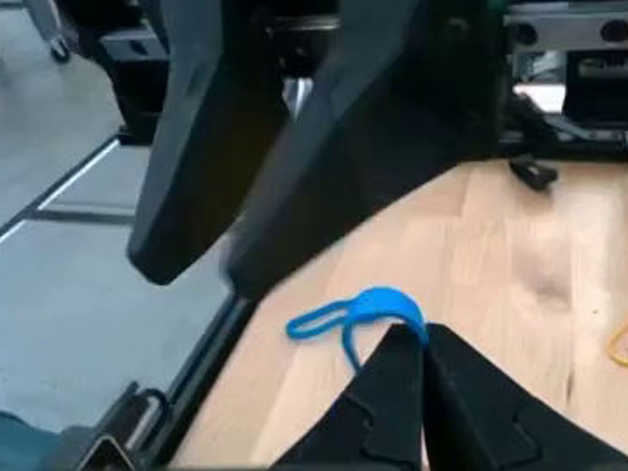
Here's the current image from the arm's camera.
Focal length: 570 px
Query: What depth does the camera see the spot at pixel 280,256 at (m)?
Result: Approx. 0.114 m.
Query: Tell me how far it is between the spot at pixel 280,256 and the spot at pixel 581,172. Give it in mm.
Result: Approx. 506 mm.
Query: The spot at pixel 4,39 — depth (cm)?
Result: Approx. 458.8 cm.
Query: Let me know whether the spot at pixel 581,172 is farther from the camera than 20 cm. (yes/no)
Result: Yes.
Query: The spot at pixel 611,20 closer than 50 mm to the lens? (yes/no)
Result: No.
